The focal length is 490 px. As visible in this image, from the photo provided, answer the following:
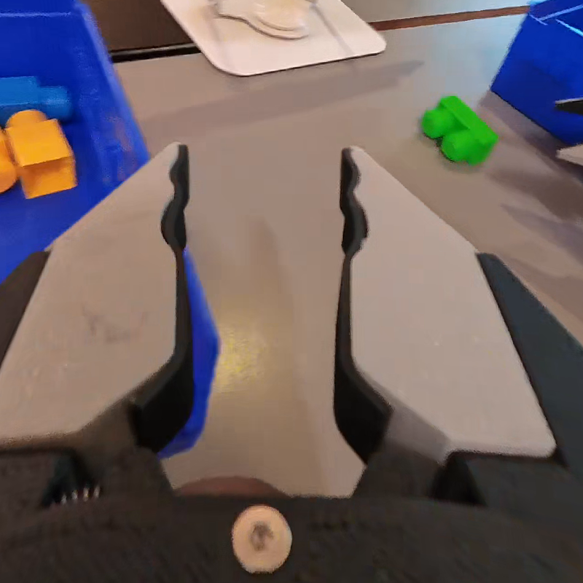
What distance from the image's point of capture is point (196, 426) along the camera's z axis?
231 millimetres

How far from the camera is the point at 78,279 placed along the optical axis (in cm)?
8.6

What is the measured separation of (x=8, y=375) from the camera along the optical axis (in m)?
0.072

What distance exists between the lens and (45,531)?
5.5 centimetres

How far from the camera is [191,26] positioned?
46.1 cm

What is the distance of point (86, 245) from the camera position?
92 millimetres

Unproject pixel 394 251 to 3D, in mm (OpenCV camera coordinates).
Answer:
(19, -8, 94)

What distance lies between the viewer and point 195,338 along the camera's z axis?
199 mm

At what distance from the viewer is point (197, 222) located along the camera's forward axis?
34.4 centimetres

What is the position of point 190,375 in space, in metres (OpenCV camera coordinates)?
(-0.016, 0.012, 0.082)

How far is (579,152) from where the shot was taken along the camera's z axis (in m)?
0.349
